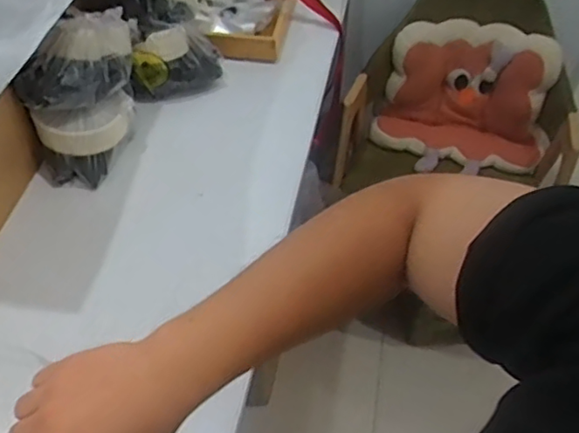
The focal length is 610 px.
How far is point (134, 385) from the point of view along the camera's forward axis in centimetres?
36.8

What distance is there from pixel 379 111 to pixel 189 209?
2.654 ft

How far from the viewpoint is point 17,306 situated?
77.6cm

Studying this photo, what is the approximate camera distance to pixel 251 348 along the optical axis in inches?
14.78

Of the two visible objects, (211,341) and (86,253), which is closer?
(211,341)

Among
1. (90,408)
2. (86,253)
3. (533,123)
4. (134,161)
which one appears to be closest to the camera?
(90,408)

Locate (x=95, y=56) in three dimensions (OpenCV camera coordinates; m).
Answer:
(-0.280, -0.231, 0.875)

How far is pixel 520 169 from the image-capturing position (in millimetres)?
1488

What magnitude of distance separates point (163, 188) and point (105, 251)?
12.8 cm

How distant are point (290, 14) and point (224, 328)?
929 mm

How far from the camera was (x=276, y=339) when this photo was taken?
380 millimetres

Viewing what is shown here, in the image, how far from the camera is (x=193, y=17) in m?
1.05

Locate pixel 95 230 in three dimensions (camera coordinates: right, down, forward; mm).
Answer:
(-274, 20, 858)

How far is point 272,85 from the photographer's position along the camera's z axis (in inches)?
41.50

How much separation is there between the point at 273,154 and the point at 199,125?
12.8 centimetres

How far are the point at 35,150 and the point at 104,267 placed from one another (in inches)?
8.38

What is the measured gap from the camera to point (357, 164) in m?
1.77

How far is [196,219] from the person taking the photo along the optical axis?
88.0 centimetres

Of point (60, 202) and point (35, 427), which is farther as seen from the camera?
point (60, 202)

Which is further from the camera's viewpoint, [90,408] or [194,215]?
[194,215]

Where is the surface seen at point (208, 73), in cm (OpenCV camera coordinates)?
(-13.9, -24.5, 104.1)

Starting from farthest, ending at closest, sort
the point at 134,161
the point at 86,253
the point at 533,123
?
1. the point at 533,123
2. the point at 134,161
3. the point at 86,253

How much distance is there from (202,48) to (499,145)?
83.4cm
